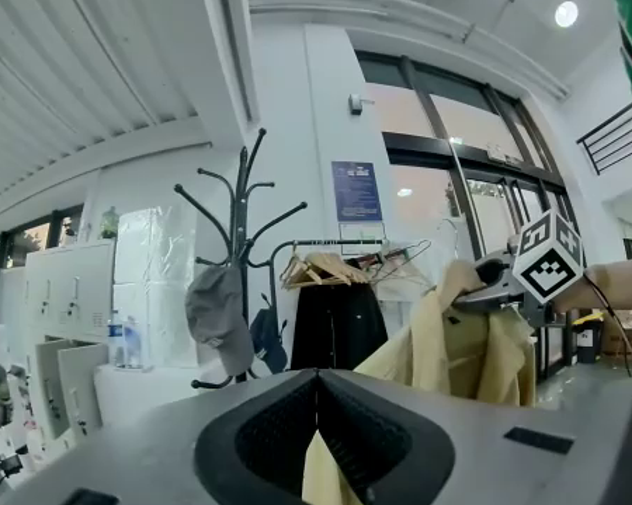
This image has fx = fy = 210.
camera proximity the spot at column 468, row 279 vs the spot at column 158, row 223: the spot at column 468, row 279
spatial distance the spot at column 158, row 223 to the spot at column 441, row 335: 40.3 inches
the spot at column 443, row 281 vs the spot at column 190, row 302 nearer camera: the spot at column 443, row 281
